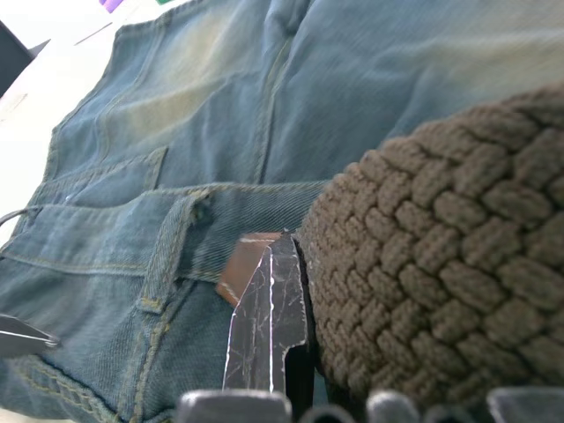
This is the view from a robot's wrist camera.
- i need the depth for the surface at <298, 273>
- ~7.6 cm
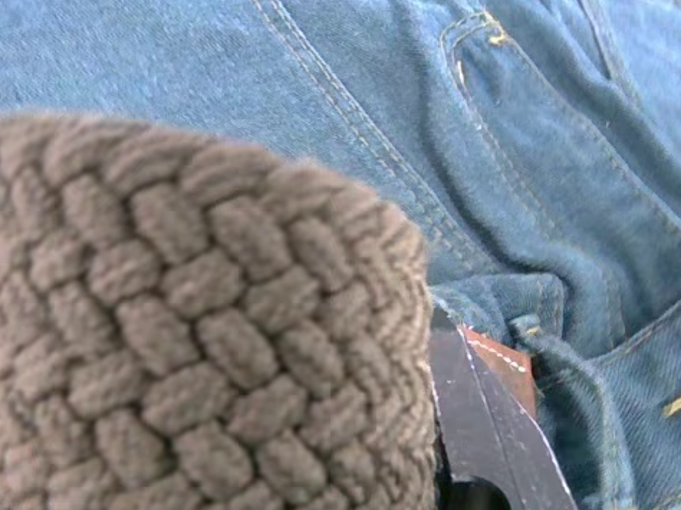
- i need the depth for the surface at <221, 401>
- ~6.3 cm
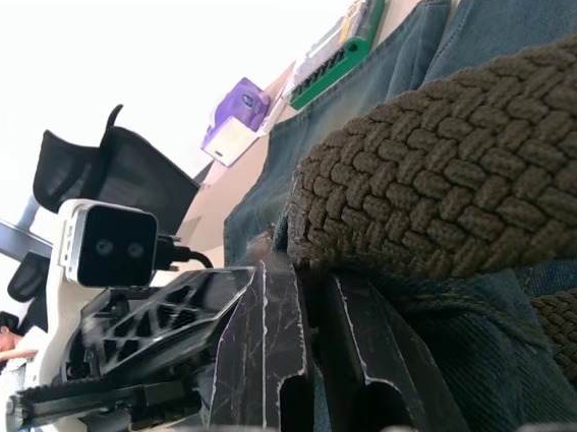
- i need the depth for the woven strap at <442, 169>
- ~6.8 cm
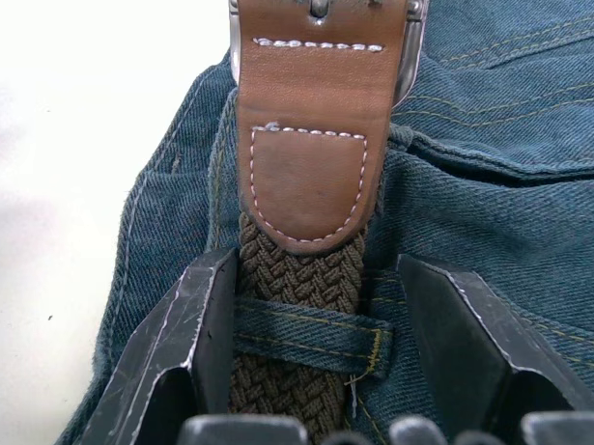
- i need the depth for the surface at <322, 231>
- ~9.0 cm
